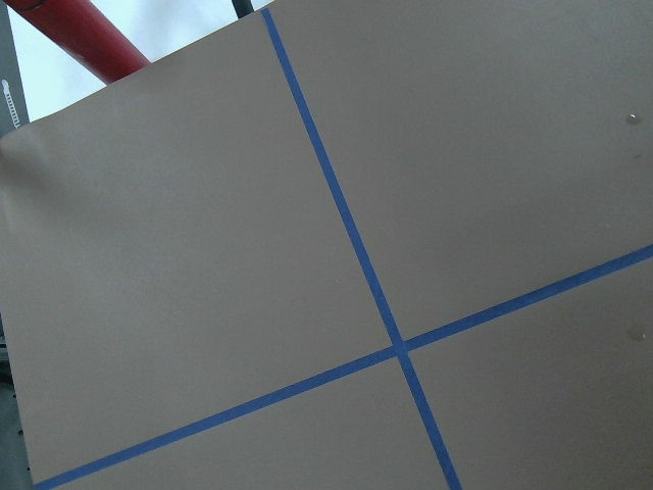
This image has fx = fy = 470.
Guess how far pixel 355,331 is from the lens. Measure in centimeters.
44 cm.
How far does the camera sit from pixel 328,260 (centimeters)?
46 cm.
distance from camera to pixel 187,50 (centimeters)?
54 cm.
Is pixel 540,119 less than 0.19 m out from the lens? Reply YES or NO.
NO.
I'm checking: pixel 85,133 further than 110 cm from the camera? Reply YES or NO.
NO.
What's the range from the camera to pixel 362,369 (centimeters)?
43 cm.
